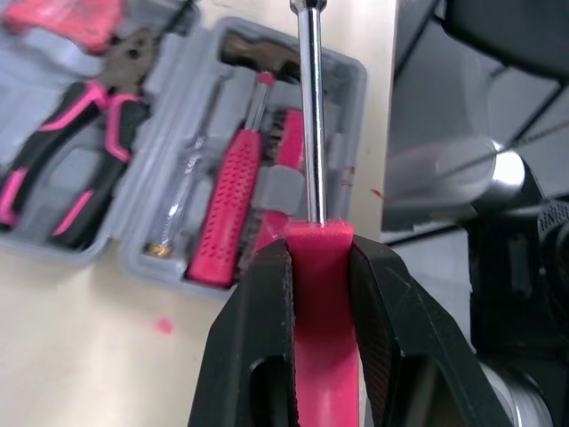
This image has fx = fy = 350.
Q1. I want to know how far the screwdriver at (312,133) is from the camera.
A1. 9.3cm

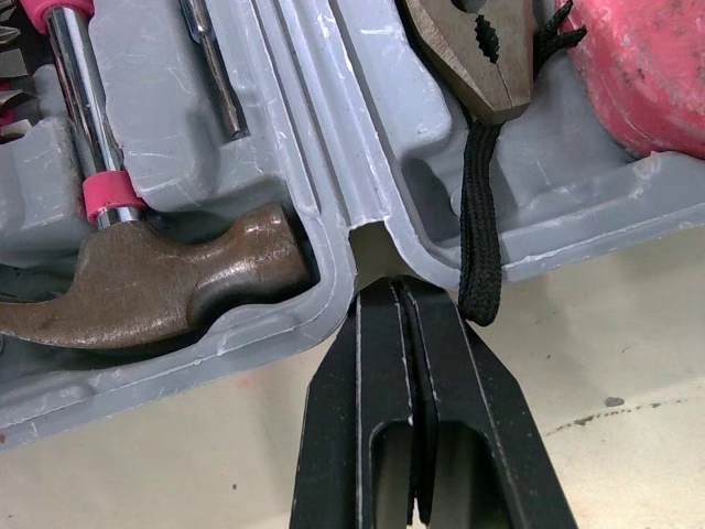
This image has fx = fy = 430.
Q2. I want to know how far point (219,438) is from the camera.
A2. 10.3cm

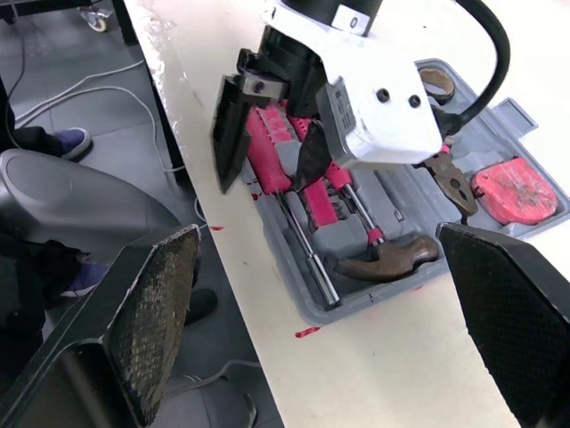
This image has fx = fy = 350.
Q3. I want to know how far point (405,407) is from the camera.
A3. 20.7cm

